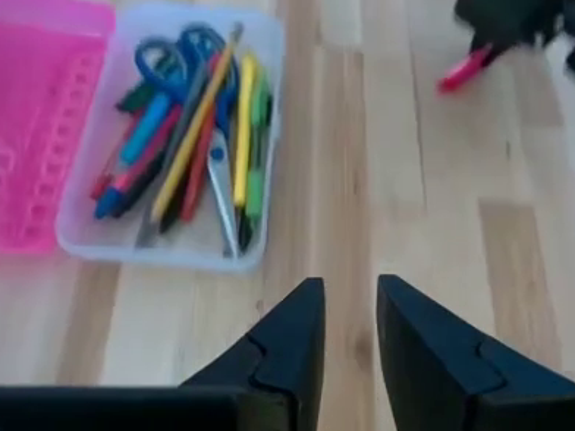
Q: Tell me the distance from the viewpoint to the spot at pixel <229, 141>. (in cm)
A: Maybe 36.4 cm.
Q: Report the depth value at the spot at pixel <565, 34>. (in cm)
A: Estimated at 33.2 cm.
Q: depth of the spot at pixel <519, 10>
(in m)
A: The camera is 0.303 m from the spot at pixel <519, 10>.
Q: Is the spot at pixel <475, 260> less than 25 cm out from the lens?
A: nope
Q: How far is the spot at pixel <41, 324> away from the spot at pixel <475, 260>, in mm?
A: roughly 304 mm
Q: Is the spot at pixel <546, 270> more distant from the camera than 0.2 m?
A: yep
